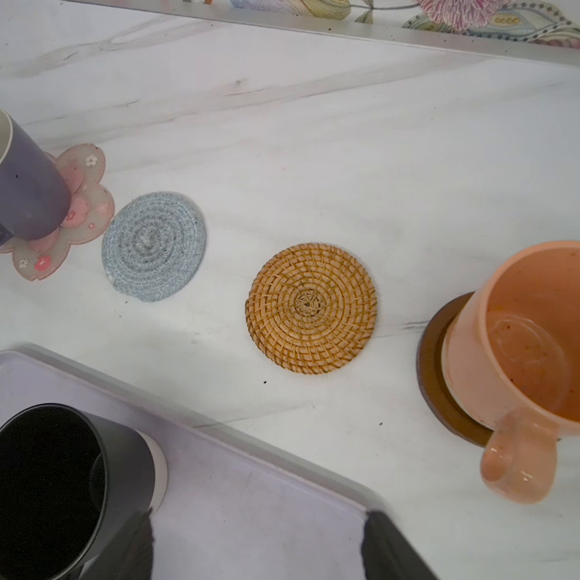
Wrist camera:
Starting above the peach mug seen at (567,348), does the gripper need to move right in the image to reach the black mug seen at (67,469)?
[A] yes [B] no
B
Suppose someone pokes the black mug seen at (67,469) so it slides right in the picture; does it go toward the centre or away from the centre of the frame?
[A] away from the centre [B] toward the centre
B
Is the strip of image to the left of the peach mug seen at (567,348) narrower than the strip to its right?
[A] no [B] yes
A
